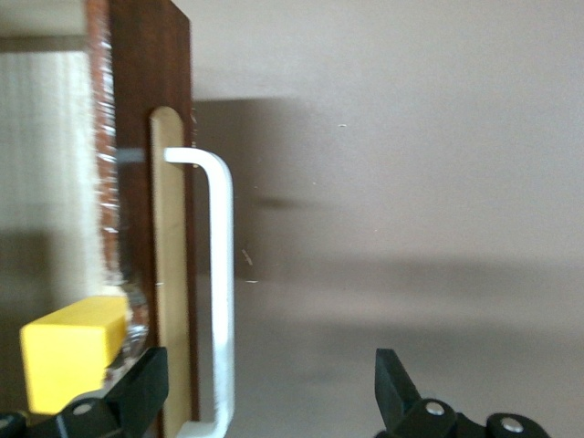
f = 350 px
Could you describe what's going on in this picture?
A robot gripper's two black fingers reach in from the bottom of the view, with a dark brown wooden edge on the left that has a white handle mounted on a pale wooden strip. A bright yellow block sits at the lower left, and a plain greyish surface with soft shadows fills the right side.

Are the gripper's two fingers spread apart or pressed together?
Spread apart

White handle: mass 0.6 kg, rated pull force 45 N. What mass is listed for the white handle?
The white handle's mass is listed as 0.6 kg.

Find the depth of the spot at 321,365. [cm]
34.1 centimetres, roughly.

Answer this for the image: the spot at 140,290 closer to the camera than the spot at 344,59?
yes

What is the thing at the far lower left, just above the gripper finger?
It is a bright yellow block.

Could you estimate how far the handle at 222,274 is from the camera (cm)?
About 18.0 centimetres from the camera.

